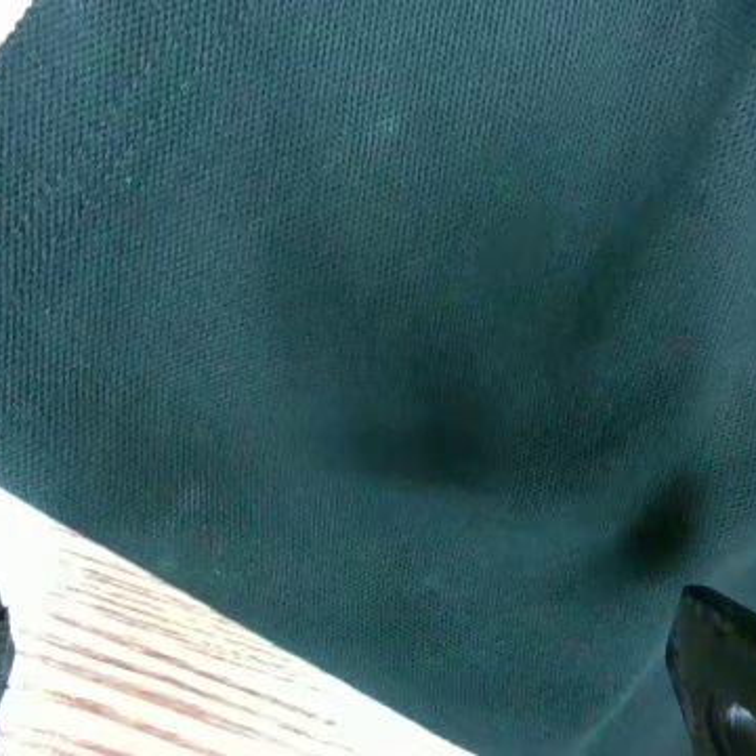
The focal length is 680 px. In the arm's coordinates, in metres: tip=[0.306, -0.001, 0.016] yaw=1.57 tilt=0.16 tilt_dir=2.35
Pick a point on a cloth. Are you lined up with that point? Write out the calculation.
Cloth: at (477, 410)
Going straight down, the gripper lands at: (326, 541)
Error right in the image ≈ 0.024 m
Error up in the image ≈ 0.023 m
Image right, in the arm's axes = (cos(yaw), sin(yaw)) = (cos(1.57), sin(1.57)) = (0.001, 1.000)
Image up, in the arm's axes = (-sin(yaw), cos(yaw)) = (-1.000, 0.001)
Move = error right * image right + error up * image up = 0.024 * (0.001, 1.000) + 0.023 * (-1.000, 0.001) = (-0.023, 0.024) m
Target = tip + move = (0.306, -0.001) + (-0.023, 0.024) = (0.283, 0.023) m
Distance to move = sqrt((-0.023)^2 + 0.024^2) = 0.033 m
Lined up (within 0.02 m)? 0.033 >= 0.02, so no
